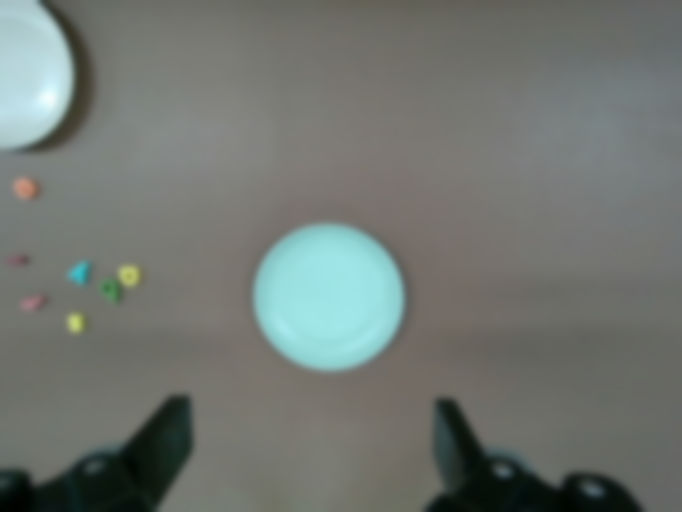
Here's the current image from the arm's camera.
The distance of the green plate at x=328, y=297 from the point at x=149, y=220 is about 0.270 meters.
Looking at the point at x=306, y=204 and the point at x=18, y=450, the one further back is the point at x=18, y=450.
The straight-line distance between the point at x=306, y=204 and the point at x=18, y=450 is 0.602 meters.
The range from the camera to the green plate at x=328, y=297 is 0.568 meters.
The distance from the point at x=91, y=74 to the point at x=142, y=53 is 0.076 meters.
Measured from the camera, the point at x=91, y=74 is 0.541 meters away.
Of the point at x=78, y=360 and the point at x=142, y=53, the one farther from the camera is the point at x=78, y=360.
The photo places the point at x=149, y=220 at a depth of 0.570 meters.
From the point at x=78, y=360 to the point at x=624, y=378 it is 0.791 meters.
